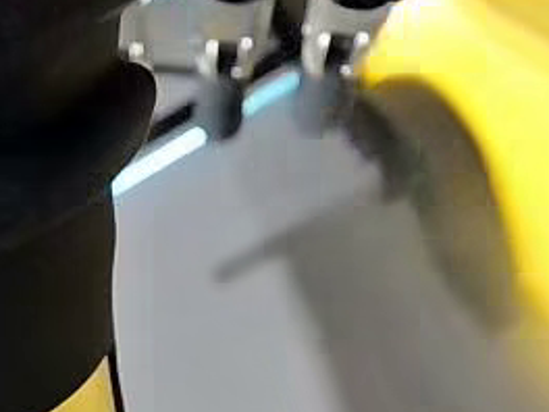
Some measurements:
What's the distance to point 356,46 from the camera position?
15.8 cm.
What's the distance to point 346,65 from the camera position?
16.2 cm.
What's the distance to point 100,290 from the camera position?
8.9 cm.
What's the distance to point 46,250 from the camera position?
7.4 cm.
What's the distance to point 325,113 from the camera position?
17.3 cm.
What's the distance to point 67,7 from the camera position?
6.0 cm.
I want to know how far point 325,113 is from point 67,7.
11.8 cm.
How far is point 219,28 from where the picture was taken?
15.6 cm.
